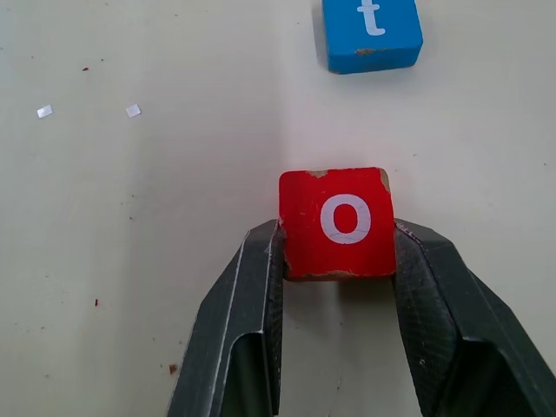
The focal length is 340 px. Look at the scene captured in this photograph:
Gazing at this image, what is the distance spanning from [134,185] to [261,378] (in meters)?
0.086

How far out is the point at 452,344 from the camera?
2.37 inches

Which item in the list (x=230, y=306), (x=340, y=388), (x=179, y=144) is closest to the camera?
(x=230, y=306)

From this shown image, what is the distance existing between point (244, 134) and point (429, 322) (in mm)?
87

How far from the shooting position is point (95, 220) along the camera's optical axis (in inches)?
4.78

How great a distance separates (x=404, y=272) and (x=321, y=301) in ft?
0.096

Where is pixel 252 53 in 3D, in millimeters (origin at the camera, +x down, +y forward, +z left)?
(-62, 136, 9)

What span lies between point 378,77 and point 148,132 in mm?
89

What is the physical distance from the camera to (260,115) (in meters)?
0.127

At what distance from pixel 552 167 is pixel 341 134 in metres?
0.070

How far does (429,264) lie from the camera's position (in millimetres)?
71

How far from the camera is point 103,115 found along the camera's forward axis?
0.439ft

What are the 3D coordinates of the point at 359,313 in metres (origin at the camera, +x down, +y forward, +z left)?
(0.031, 0.101, -0.025)

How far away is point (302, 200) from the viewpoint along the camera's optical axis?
101 millimetres

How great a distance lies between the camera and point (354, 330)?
100 millimetres

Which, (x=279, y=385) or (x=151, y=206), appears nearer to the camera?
(x=279, y=385)

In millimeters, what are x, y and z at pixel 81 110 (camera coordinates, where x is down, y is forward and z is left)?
(-39, 135, 77)

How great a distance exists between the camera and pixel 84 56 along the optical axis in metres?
0.143

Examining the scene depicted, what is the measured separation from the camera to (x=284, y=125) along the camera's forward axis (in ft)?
0.410

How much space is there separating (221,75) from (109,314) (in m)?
0.096

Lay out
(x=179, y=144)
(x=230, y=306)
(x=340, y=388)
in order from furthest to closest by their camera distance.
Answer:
1. (x=179, y=144)
2. (x=340, y=388)
3. (x=230, y=306)

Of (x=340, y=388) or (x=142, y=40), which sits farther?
(x=142, y=40)
